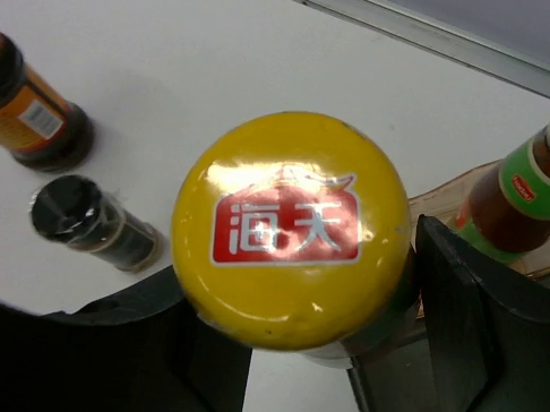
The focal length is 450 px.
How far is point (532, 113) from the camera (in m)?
0.40
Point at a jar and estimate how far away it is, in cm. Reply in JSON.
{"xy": [22, 112], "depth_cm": 31.2}
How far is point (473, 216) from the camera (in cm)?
26.3
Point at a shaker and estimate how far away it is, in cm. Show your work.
Position in the image: (94, 220)
Edges: (87, 251), (110, 195)
Size in the image = √((110 − 87)² + (251 − 195)²) = 61 px
Real size ≈ 3.7 cm
Depth = focal length × real size ÷ size in the image = 450 × 3.7 ÷ 61 = 27.3 cm
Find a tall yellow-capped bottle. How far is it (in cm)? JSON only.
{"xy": [291, 225], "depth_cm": 6.9}
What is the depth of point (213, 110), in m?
0.41
